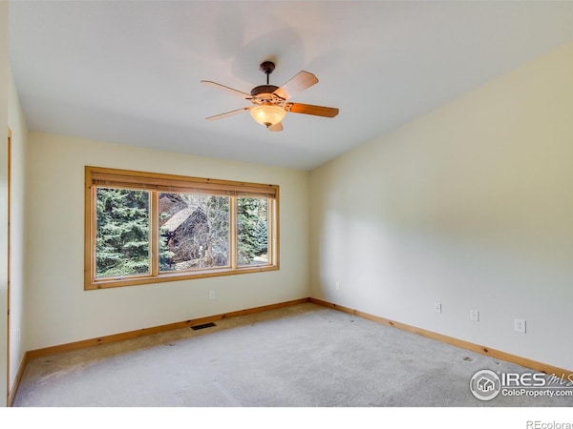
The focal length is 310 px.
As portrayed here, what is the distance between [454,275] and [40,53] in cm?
430

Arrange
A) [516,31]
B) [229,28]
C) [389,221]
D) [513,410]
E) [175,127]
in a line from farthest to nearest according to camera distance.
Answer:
[389,221] > [175,127] > [516,31] > [229,28] > [513,410]

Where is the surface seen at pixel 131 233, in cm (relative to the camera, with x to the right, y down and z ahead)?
(-192, 23, 381)

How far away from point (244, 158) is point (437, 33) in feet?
9.45

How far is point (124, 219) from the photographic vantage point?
3770 mm

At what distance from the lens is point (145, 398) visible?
2.42 metres

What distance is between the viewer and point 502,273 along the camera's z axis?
319 centimetres

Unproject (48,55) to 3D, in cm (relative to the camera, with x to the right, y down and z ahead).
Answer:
(-169, -113, 218)

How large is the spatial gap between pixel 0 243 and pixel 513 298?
390 centimetres

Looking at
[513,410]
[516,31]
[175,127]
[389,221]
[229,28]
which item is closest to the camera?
[513,410]

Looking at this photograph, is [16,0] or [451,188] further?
[451,188]

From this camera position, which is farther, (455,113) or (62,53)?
(455,113)

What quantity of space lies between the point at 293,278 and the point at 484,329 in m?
2.81

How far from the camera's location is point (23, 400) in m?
2.35

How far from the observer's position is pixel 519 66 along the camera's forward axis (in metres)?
3.03

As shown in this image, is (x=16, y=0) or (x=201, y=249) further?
(x=201, y=249)

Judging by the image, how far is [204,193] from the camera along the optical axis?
4.36m

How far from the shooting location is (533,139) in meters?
2.99

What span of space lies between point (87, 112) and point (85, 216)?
1152 mm

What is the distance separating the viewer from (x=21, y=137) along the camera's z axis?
9.15 ft

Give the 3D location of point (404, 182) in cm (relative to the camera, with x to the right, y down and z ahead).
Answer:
(154, -42, 409)

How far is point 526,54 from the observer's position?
9.41ft

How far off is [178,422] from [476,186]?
350 centimetres
